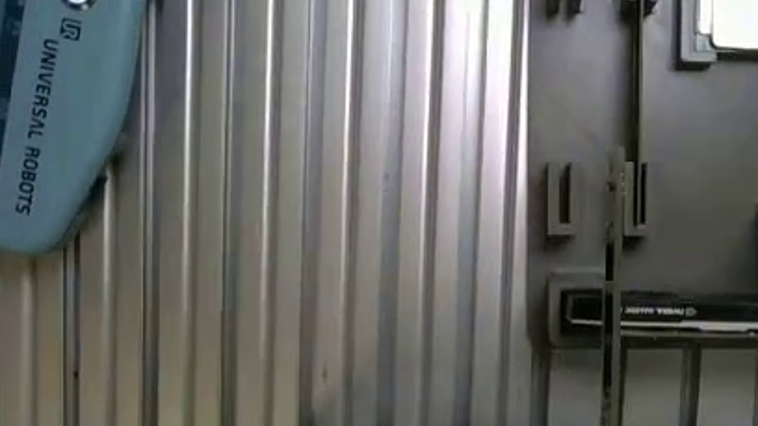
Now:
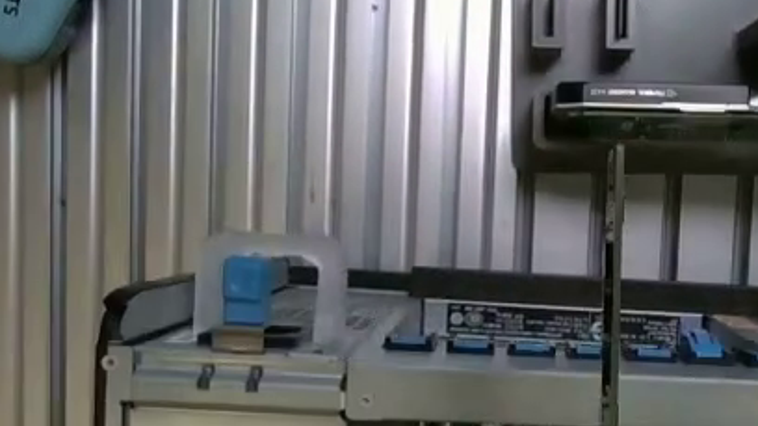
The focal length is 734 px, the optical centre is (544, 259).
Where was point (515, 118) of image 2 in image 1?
[530, 294]
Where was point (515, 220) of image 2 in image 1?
[530, 391]
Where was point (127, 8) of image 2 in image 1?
[138, 184]
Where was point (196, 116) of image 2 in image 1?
[207, 292]
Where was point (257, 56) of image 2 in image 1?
[268, 232]
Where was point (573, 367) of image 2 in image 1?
out of view
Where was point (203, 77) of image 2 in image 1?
[214, 253]
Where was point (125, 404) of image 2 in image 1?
out of view
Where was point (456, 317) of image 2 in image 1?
out of view
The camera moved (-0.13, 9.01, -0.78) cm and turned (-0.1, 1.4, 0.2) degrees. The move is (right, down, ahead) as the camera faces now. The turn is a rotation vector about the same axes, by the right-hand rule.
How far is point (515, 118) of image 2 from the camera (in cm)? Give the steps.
Match in image 1: (530, 294)
Lens distortion: small
With the camera's turn undone = (530, 294) rotated by (0.1, -1.4, -0.2) degrees = (512, 293)
Parallax in y = 293 - 118 = 175 px
Pixels from centre = 293 - 259 = 34 px
Depth = (focal length * move down - pixels from centre * move ahead) / parallax = (734 * 9.01 - 34 * (-0.78)) / 175 = (6613.34 - (-26.52)) / 175 = 6639.86 / 175 = 37.9 cm
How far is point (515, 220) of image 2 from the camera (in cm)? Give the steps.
Match in image 1: (530, 391)
Lens distortion: small
With the camera's turn undone = (530, 391) rotated by (0.1, -1.4, -0.2) degrees = (513, 390)
Parallax in y = 390 - 220 = 170 px
Pixels from centre = 390 - 259 = 131 px
Depth = (focal length * move down - pixels from centre * move ahead) / parallax = (734 * 9.01 - 131 * (-0.78)) / 170 = (6613.34 - (-102.18)) / 170 = 6715.52 / 170 = 39.5 cm
